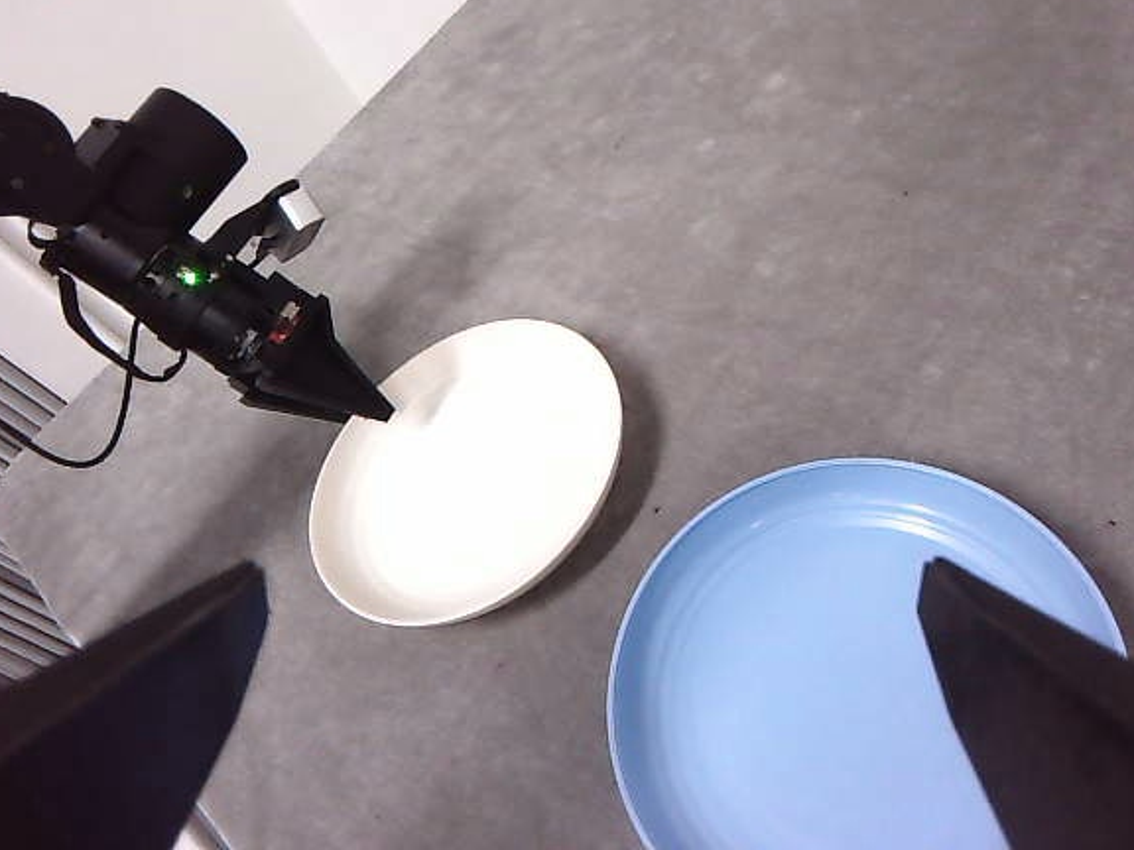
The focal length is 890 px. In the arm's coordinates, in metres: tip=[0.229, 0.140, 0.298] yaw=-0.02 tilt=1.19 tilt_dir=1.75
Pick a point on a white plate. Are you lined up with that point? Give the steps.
White plate: at (471, 477)
Spot straight below the gripper: below the picture
Offset right in the picture ~ -0.192 m
Offset up in the picture ~ 0.250 m
Picture right, in the arm's axes = (cos(yaw), sin(yaw)) = (cos(-0.02), sin(-0.02)) = (1.000, -0.020)
Picture up, in the arm's axes = (-sin(yaw), cos(yaw)) = (0.020, 1.000)
Move = offset right * picture right + offset up * picture up = -0.192 * (1.000, -0.020) + 0.250 * (0.020, 1.000) = (-0.187, 0.254) m
Goal = tip + move = (0.229, 0.140) + (-0.187, 0.254) = (0.042, 0.394) m
Distance to move = sqrt((-0.187)**2 + 0.254**2) = 0.315 m
Lined up (within 0.02 m)? 0.315 >= 0.02, so no
